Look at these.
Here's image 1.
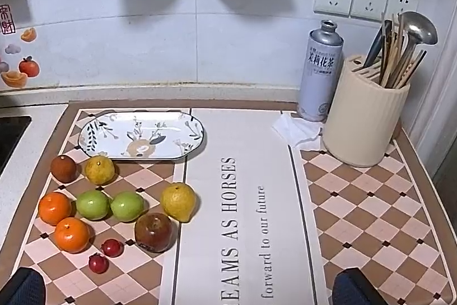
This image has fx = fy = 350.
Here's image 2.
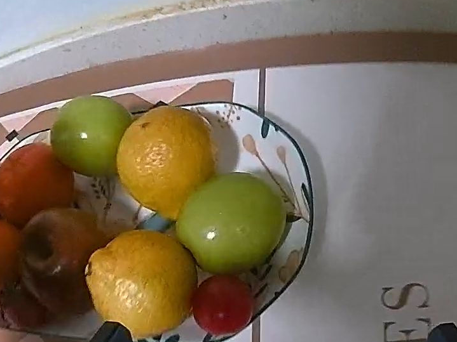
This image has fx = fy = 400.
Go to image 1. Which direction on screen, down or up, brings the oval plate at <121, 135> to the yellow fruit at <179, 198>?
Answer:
down
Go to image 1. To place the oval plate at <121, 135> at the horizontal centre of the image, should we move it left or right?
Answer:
right
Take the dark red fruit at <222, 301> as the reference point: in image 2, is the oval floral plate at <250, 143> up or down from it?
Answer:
up
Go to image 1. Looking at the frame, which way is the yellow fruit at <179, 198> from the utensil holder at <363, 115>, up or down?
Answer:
down
